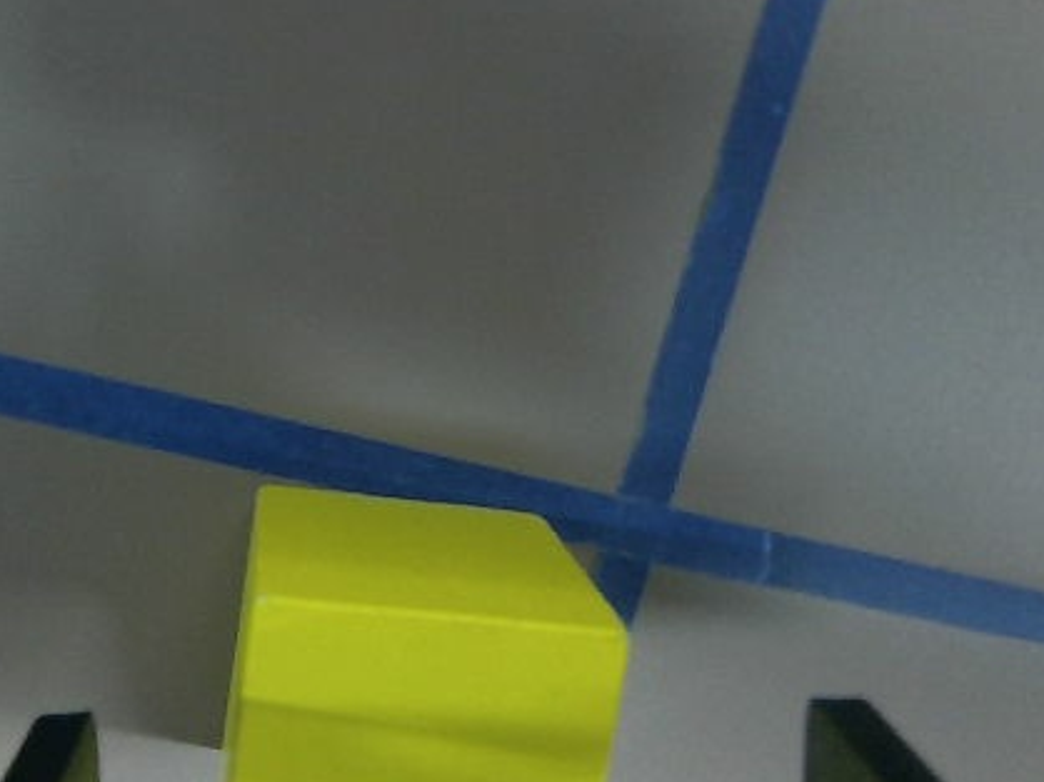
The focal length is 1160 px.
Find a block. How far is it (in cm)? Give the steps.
Location: (423, 718)
Edges: (232, 697), (612, 738)
Size in the image = √((612 − 232)² + (738 − 697)²) = 382 px
Physical size ≈ 4.9 cm
Distance = focal length × physical size ÷ size in the image = 1160 × 4.9 ÷ 382 = 14.9 cm
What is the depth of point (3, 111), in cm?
18.4
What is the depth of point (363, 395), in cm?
19.5
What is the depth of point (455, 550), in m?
0.17
